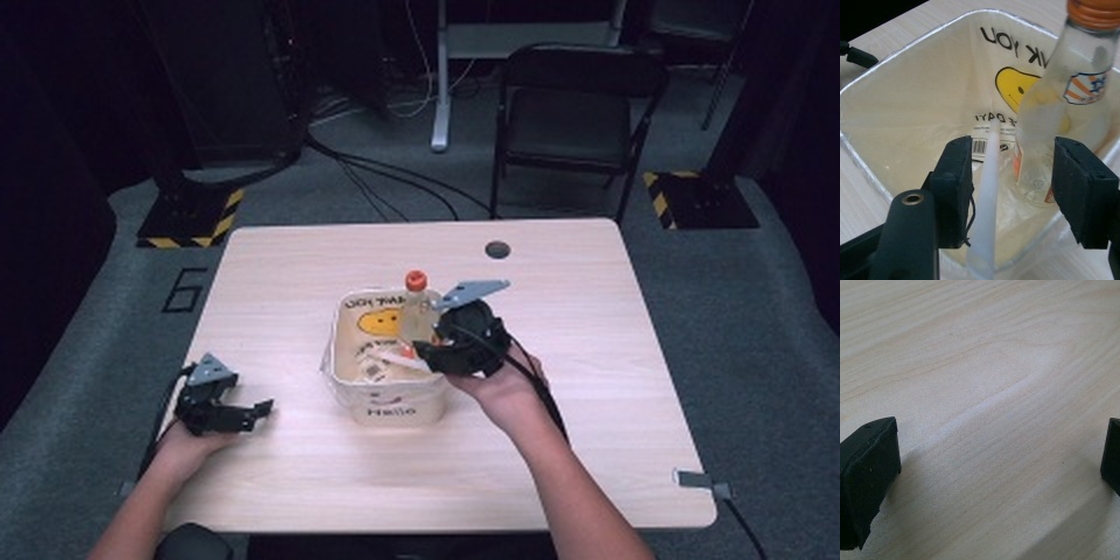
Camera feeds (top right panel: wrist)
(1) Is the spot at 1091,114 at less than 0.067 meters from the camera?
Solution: No.
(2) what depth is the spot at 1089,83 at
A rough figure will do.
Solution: Roughly 12 centimeters.
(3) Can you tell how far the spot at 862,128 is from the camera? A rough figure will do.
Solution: Roughly 18 centimeters from the viewpoint.
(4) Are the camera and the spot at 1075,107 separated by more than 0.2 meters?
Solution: No.
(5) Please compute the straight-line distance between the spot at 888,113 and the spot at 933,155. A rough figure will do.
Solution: That's roughly 8 centimeters.
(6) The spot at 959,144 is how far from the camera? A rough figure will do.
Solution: Depth: 10 centimeters.
